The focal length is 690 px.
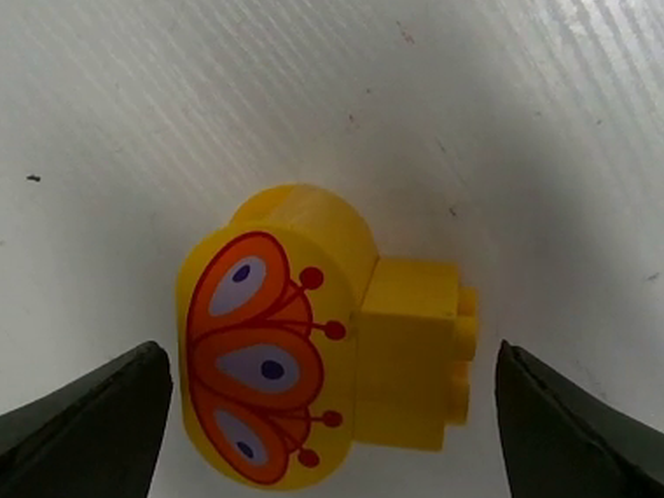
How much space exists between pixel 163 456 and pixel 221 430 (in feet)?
0.180

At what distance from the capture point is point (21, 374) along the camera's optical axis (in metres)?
0.194

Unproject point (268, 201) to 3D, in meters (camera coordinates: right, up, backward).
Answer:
(-0.014, 0.010, -0.154)

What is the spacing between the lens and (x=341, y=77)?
152 millimetres

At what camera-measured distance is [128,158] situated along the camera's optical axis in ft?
0.548

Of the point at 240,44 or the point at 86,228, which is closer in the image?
the point at 240,44

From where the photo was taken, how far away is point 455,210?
15.7cm

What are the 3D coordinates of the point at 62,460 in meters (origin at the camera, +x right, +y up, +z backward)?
(-0.038, -0.030, -0.095)

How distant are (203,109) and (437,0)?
5.7 centimetres

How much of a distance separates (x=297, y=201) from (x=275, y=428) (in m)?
0.049

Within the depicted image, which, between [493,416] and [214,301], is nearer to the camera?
[214,301]

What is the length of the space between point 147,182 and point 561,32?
0.100 metres

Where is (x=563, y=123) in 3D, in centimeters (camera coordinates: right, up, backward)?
(5.0, 2.7, -14.6)

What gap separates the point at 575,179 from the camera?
15.0cm

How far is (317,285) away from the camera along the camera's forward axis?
0.135 meters

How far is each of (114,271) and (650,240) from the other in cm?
13.0

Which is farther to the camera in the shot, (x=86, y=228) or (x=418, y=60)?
(x=86, y=228)

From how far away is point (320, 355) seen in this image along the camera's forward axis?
0.139 m

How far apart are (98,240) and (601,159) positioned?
122 millimetres

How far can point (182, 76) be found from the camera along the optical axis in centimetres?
15.8

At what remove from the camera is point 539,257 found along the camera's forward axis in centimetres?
15.7
